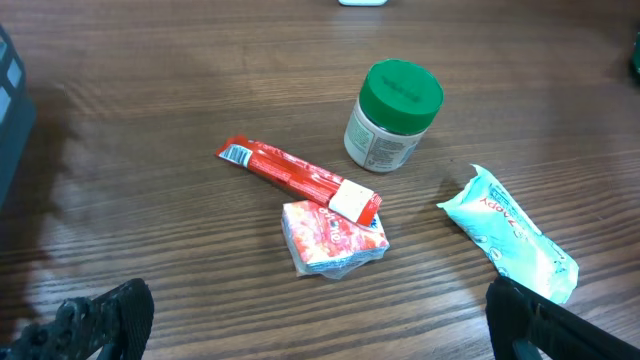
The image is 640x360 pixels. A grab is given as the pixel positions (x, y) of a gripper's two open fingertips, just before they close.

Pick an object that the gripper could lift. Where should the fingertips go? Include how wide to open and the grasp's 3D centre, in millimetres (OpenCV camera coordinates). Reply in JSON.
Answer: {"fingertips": [[268, 209], [311, 161]], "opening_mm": 63, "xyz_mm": [-26, 3, 282]}

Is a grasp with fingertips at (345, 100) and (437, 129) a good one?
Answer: Yes

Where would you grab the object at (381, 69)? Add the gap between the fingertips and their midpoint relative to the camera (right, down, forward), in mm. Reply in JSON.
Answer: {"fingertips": [[348, 91], [438, 133]], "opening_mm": 86, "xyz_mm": [63, -60, 284]}

